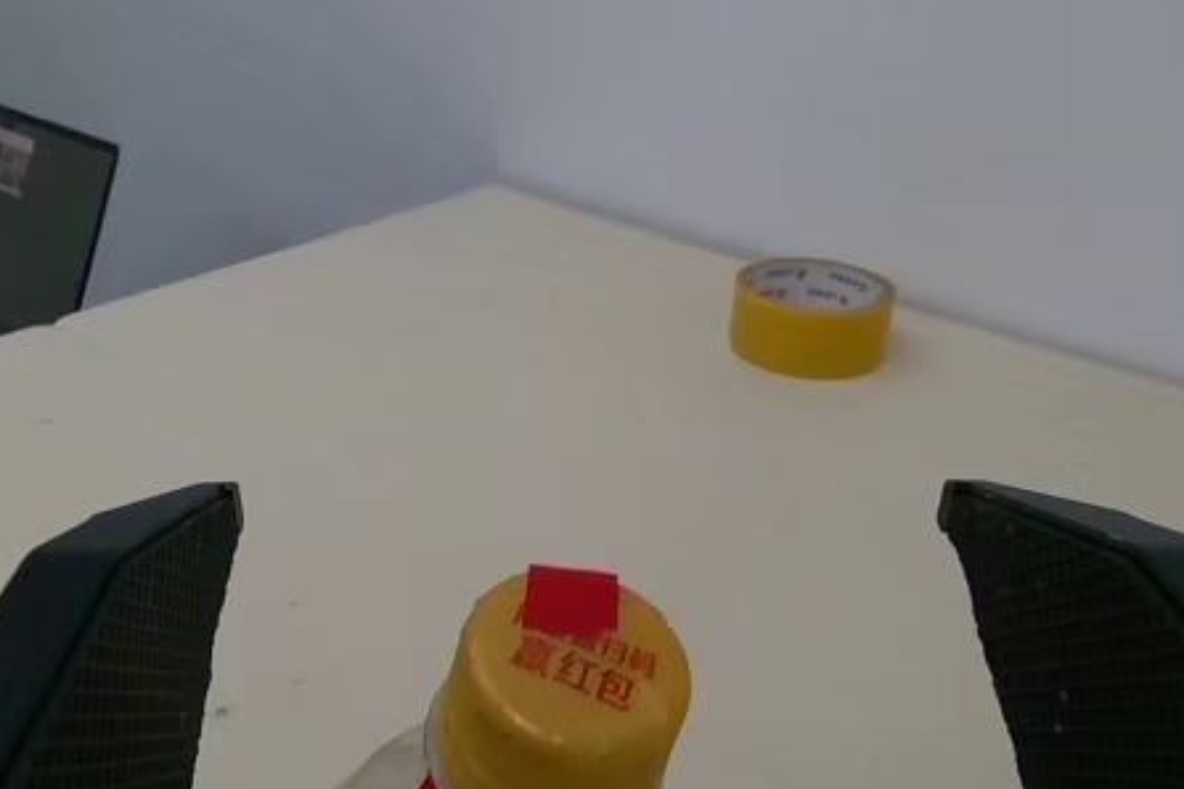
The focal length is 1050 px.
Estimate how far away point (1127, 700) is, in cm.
7.6
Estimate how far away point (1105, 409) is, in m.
0.515
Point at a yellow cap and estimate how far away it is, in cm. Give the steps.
Location: (560, 726)
Edges: (450, 675), (670, 751)
Size in the image = √((670 − 450)² + (751 − 675)²) = 233 px
Real size ≈ 2.7 cm
Depth = focal length × real size / size in the image = 1050 × 2.7 / 233 = 12.2 cm
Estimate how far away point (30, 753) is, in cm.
6.0
